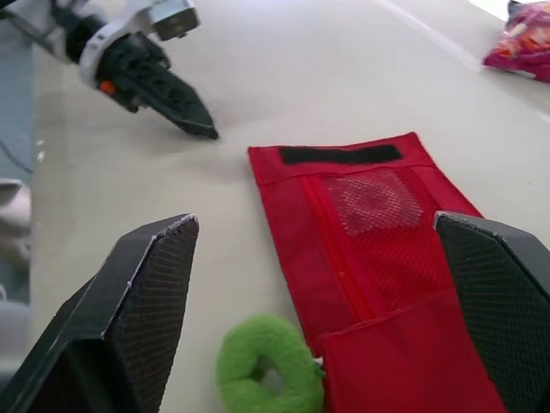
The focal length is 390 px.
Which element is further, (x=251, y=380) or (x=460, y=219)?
(x=251, y=380)

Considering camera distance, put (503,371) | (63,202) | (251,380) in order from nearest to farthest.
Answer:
1. (503,371)
2. (251,380)
3. (63,202)

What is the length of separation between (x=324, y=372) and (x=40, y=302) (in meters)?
0.18

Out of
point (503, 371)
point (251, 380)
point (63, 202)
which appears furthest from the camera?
point (63, 202)

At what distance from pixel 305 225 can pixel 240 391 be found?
12.7 cm

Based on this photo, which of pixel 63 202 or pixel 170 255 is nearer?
pixel 170 255

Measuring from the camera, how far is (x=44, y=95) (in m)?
0.38

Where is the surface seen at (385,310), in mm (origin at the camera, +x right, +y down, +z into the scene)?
(71, 67, 244)

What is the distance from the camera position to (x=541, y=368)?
63 millimetres

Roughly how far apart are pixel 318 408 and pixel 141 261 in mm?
179

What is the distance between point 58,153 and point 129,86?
0.09 metres

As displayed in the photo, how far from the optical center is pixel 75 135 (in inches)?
13.64

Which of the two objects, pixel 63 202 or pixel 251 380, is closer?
pixel 251 380

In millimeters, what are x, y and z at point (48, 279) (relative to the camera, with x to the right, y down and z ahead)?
(-153, 49, 254)

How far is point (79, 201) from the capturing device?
0.30 meters

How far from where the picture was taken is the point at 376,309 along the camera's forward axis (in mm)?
243

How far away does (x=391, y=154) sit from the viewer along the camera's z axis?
14.55 inches

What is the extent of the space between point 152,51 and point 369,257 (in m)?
0.26

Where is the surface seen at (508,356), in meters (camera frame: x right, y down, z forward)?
(0.044, 0.028, 0.071)

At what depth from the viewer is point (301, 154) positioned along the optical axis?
0.36 metres

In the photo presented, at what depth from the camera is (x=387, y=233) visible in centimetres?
29.4

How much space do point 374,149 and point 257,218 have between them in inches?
5.74

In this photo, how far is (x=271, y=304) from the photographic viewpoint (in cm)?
25.5
